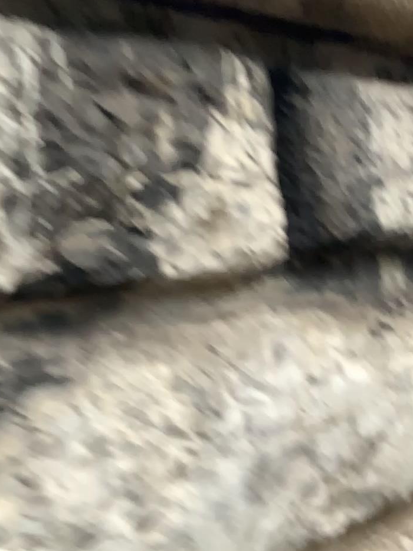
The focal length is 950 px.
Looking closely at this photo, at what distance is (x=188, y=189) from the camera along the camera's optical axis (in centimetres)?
135

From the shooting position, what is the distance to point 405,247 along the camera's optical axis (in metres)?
1.88

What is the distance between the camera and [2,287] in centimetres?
114

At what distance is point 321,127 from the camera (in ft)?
5.25

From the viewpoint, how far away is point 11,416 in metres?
1.13

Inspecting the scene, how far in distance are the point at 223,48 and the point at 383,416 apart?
70 centimetres

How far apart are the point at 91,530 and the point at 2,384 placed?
0.69 feet

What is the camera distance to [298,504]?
150 centimetres

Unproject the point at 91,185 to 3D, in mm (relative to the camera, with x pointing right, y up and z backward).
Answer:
(-148, 116, -1224)

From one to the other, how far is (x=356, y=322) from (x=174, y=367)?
0.46 meters

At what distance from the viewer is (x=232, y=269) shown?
4.83 ft

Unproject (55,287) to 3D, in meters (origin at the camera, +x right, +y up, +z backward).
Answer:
(-0.19, -0.01, -1.22)

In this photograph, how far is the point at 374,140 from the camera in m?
1.72

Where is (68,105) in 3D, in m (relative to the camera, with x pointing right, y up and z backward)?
(-0.17, 0.21, -1.19)

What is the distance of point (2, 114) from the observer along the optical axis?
1.12m
